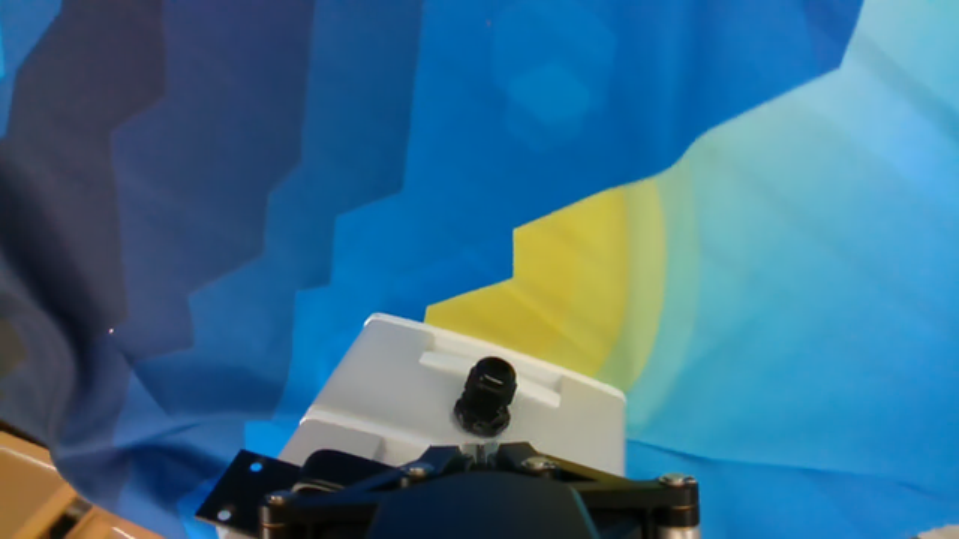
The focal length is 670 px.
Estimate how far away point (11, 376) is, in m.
0.512
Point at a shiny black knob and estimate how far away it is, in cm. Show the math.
Pixel: (487, 393)
Endpoints: (463, 389), (510, 404)
Span in pixels = sqrt((510 - 463)**2 + (404 - 389)**2) = 49 px
Real span ~ 2.6 cm
Distance = focal length * real span / span in pixels = 670 * 2.6 / 49 = 35.6 cm
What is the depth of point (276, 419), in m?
0.481
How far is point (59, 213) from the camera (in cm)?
43.6
